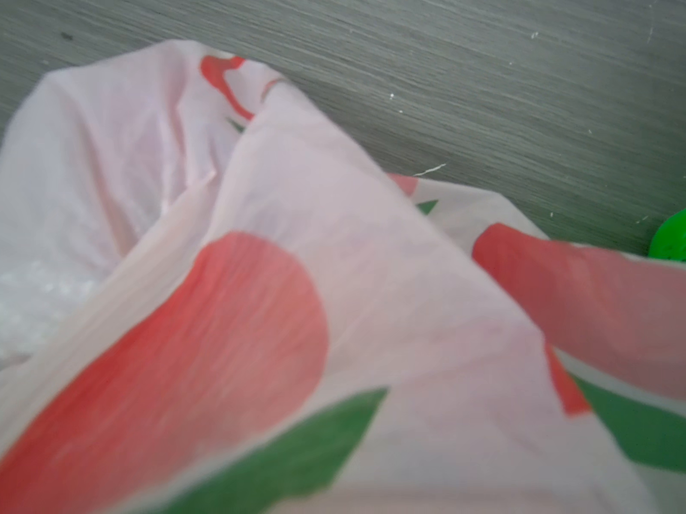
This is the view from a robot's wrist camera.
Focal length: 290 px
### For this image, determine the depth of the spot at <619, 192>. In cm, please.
21.2 cm

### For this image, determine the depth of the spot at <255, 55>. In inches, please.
8.0 in

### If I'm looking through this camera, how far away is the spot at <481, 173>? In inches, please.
8.1 in

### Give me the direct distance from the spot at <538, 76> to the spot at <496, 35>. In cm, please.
4.1 cm

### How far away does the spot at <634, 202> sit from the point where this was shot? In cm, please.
21.1 cm

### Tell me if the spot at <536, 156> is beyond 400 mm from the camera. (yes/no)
no

